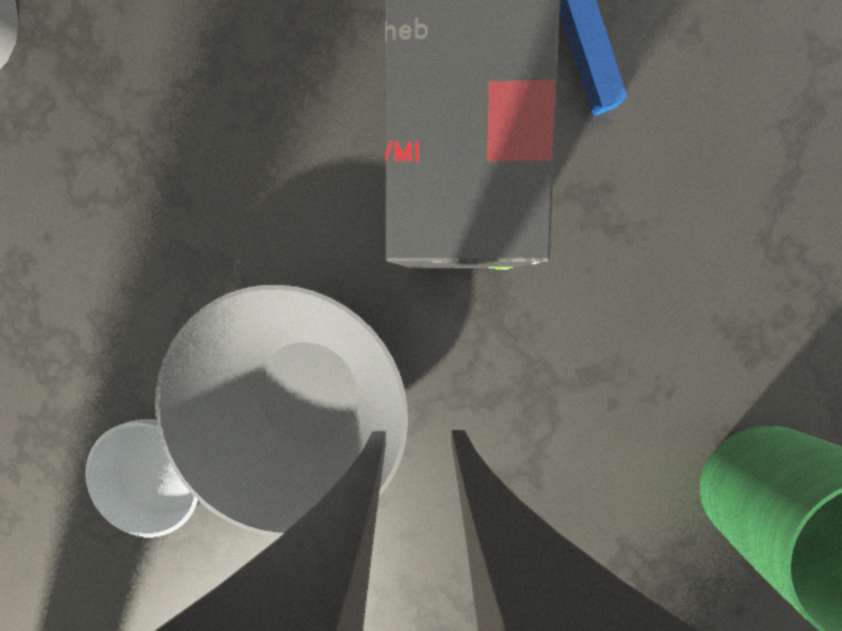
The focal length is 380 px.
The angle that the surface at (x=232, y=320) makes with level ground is 51°.
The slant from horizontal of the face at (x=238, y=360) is 46°.
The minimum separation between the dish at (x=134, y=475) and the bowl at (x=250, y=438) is 2 cm.
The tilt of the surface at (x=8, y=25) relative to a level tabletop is 90°.
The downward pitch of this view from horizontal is 83°.
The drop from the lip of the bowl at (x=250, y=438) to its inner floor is 3 cm.
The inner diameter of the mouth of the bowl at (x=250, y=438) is 11 cm.
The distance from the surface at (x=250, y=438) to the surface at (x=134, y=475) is 8 cm.
